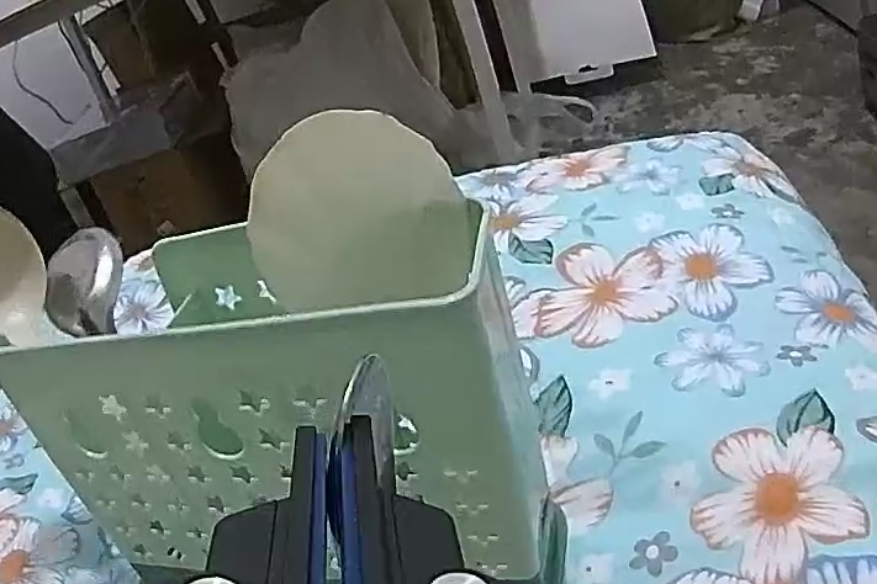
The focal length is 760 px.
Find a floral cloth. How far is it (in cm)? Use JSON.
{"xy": [765, 435], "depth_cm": 25.4}
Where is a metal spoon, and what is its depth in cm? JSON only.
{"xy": [86, 281], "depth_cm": 32.6}
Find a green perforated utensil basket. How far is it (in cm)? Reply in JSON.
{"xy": [284, 385], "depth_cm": 21.3}
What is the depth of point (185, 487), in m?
0.258
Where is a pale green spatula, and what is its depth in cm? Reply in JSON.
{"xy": [354, 214], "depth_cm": 23.4}
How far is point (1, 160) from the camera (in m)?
1.218
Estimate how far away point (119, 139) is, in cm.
162.1
